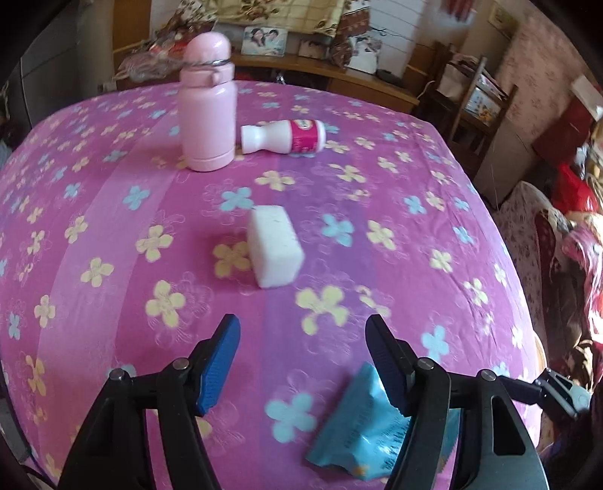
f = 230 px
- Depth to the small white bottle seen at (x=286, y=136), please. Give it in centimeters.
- 26.4 centimeters
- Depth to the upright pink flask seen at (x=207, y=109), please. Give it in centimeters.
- 18.7 centimeters
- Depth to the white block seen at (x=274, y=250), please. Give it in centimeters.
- 16.4 centimeters
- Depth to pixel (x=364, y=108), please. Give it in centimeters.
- 49.1 centimeters
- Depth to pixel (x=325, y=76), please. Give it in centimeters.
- 98.0 centimeters
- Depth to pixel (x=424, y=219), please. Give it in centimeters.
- 28.5 centimeters
